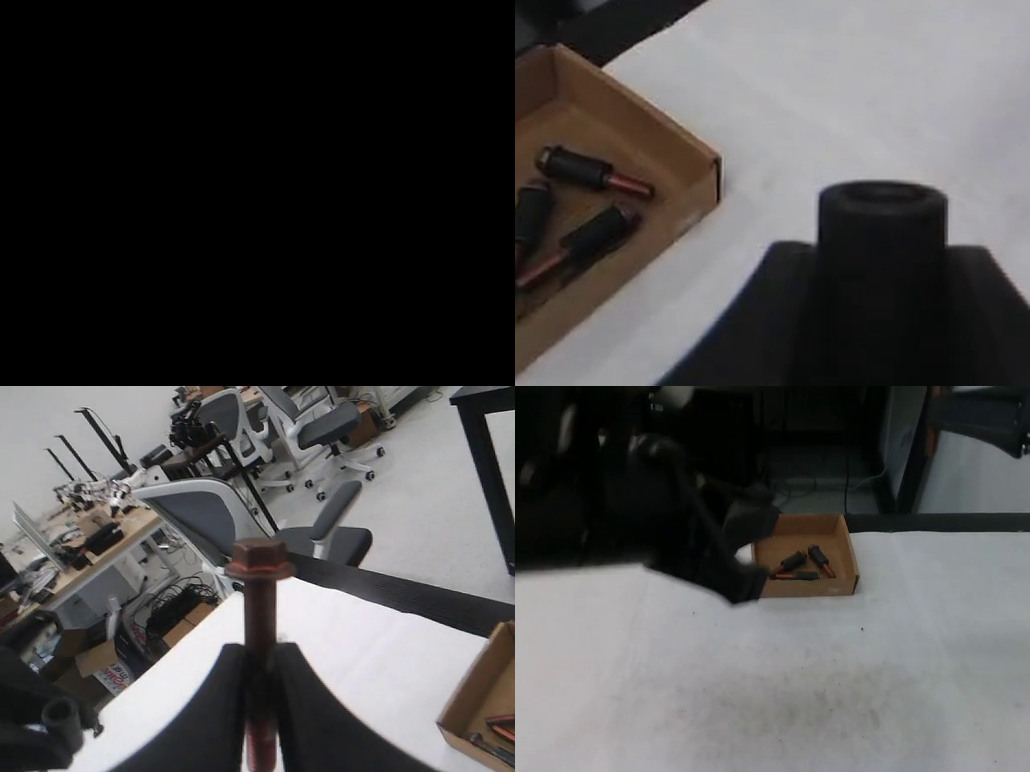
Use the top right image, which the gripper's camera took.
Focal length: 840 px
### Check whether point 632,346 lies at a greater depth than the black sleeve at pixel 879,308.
yes

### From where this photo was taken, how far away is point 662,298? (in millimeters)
around 492 millimeters

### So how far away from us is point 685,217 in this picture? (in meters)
around 0.504 meters

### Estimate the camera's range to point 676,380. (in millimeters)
around 85 millimeters

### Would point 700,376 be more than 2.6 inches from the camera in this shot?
yes

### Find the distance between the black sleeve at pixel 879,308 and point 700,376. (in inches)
around 1.2 inches

